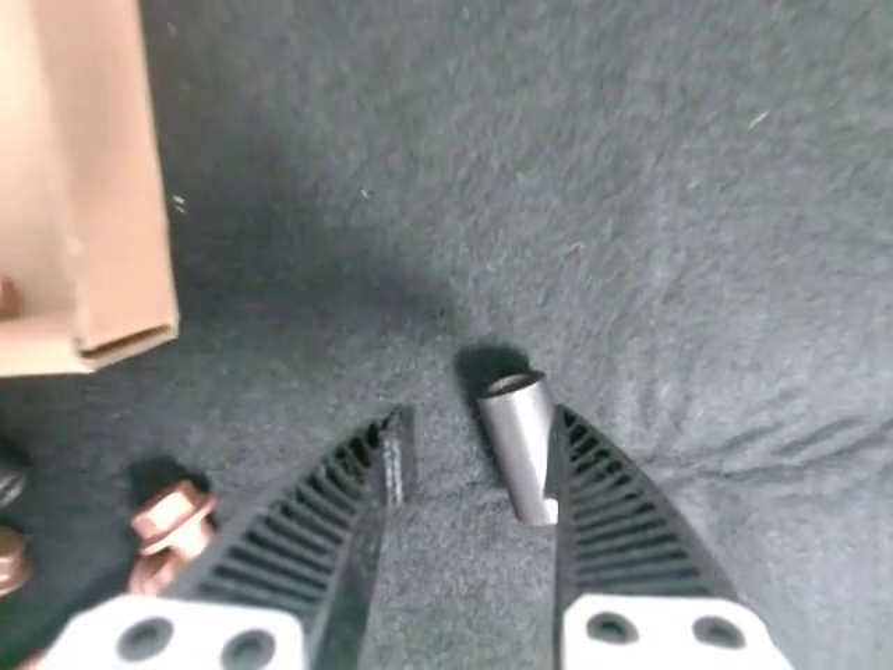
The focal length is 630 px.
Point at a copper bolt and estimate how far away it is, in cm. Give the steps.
Pixel: (172, 522)
Edges: (133, 519), (210, 522)
Apparent size = sqrt((210 - 133)^2 + (522 - 519)^2) = 77 px
Actual size ≈ 1.9 cm
Distance = focal length * actual size / apparent size = 630 * 1.9 / 77 = 15.5 cm
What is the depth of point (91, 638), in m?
0.072
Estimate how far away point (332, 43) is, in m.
0.151
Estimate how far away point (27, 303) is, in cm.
16.0
